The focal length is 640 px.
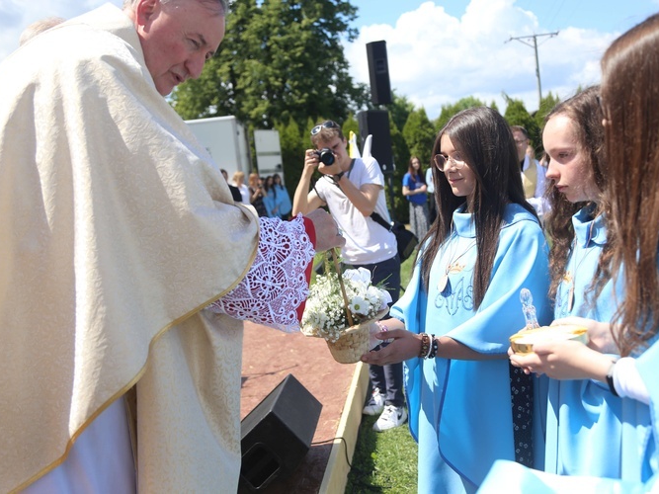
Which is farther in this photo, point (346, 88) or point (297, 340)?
point (346, 88)

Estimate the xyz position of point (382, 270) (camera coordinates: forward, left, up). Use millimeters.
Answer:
(4843, -405, -176)

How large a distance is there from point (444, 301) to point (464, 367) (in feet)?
0.90

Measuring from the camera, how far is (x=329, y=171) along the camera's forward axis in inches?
188

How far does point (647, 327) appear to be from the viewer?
55.7 inches

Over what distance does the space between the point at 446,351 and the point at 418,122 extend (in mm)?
20875

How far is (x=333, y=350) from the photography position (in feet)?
8.63

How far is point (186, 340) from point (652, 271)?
1.29 metres

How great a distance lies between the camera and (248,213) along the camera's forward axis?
203 centimetres

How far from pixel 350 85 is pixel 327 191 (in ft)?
94.1

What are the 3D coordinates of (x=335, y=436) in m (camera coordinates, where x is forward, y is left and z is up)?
(4.13, -0.04, -1.22)

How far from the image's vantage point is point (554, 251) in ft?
7.55

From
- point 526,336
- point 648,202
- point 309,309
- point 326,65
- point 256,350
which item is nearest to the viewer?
point 648,202

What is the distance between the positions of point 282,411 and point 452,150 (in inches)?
66.0

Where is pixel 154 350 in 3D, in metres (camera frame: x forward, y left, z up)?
(1.81, 0.50, -0.29)

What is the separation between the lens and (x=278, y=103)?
3122cm

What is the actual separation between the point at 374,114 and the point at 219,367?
8511mm

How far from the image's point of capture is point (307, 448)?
3.40 m

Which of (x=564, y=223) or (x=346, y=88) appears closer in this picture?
(x=564, y=223)

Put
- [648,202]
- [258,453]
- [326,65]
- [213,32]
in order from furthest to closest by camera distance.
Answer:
1. [326,65]
2. [258,453]
3. [213,32]
4. [648,202]

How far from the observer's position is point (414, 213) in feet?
42.7

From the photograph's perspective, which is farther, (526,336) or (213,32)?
(213,32)

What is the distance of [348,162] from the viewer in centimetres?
488
